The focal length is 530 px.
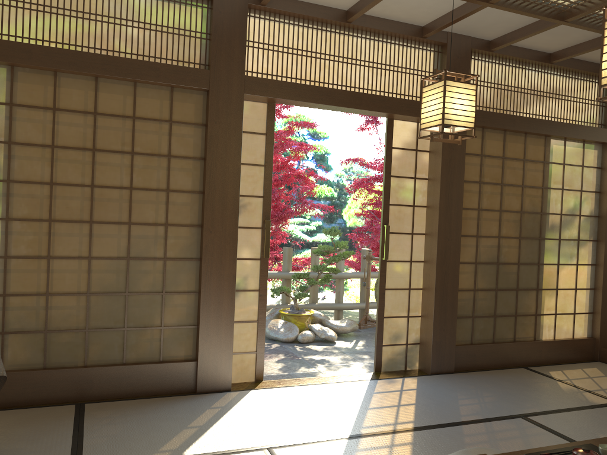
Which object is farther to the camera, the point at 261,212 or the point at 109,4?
the point at 261,212

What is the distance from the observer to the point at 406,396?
400 cm

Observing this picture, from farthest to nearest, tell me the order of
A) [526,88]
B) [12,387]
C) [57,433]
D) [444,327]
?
[526,88] > [444,327] > [12,387] > [57,433]

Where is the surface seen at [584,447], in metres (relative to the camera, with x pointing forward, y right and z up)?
(2.16, 1.16, -0.91)

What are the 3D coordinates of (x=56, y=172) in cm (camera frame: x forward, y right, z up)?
(354, -167, 37)

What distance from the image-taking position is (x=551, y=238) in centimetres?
520

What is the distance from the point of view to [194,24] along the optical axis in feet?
12.6

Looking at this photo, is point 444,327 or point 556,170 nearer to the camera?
point 444,327

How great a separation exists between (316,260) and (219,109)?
12.1ft

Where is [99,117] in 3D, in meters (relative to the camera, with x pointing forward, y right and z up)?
(3.63, -1.41, 0.76)

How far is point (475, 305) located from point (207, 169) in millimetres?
2771

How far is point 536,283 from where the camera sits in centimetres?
515

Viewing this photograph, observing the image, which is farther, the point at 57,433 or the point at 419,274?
the point at 419,274

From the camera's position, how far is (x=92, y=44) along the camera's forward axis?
3599 millimetres

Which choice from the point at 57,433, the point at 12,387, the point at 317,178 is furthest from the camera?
the point at 317,178

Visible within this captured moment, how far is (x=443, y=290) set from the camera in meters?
4.63

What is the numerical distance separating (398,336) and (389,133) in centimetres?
181

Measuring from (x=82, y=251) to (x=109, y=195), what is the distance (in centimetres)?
43

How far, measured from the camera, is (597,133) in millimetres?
5263

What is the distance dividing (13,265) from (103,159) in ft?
2.99

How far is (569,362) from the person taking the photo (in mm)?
5262

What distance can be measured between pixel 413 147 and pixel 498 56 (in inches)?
47.1

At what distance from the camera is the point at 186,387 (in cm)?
387
